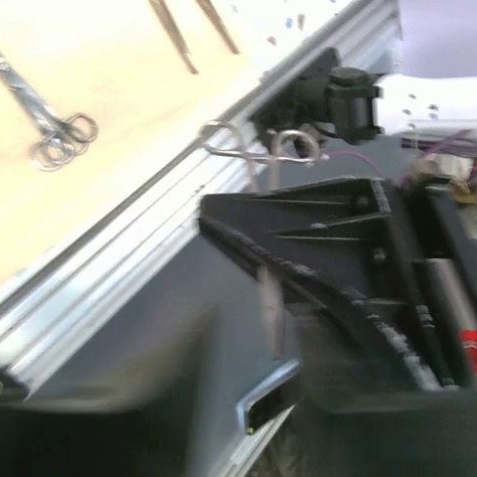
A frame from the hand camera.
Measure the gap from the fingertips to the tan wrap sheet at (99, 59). around 0.340 meters
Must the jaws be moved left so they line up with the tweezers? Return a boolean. true
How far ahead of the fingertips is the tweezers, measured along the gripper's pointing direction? around 0.367 meters
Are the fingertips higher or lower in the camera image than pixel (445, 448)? higher
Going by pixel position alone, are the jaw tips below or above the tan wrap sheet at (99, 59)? below
